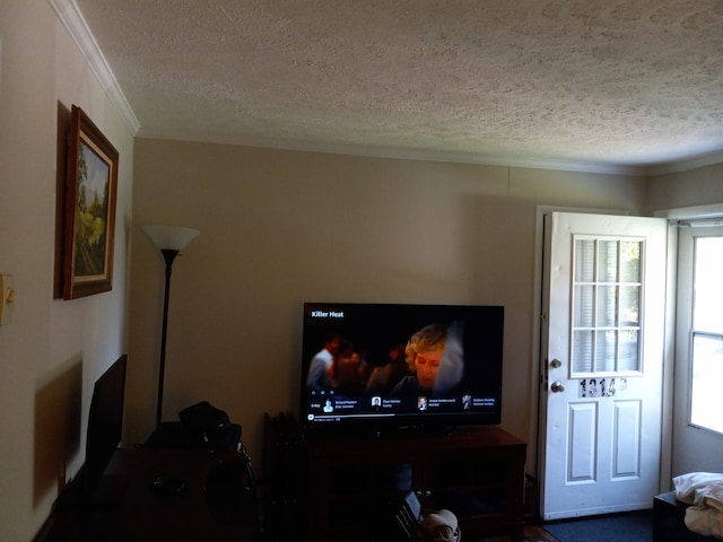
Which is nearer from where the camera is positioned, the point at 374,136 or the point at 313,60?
the point at 313,60

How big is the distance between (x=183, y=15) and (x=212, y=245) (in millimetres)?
1737

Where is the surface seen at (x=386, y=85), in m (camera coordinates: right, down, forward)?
(0.11, -0.79, 2.30)

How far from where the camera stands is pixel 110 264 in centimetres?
238

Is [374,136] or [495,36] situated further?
[374,136]

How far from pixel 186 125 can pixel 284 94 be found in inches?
35.6

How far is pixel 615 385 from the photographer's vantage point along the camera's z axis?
12.0 feet

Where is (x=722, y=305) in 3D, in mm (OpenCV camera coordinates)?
(2301, 220, 3438)

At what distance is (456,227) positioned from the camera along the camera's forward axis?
144 inches

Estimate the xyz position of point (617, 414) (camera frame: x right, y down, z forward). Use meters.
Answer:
(1.75, 0.98, 3.68)

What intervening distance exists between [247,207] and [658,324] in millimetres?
2893

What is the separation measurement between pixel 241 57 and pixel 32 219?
3.33ft

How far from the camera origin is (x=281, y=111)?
2742 mm

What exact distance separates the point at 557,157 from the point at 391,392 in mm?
1929

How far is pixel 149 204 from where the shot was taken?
3.20 meters

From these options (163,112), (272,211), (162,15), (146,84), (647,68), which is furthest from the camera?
(272,211)

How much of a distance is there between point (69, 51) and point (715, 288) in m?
3.78

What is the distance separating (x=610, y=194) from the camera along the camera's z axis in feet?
12.8

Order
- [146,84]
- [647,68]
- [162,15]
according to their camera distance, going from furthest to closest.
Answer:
[146,84]
[647,68]
[162,15]

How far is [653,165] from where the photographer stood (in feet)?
12.5

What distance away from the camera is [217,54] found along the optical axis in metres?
2.03

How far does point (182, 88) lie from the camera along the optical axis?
2439 millimetres

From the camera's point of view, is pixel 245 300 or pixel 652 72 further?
pixel 245 300
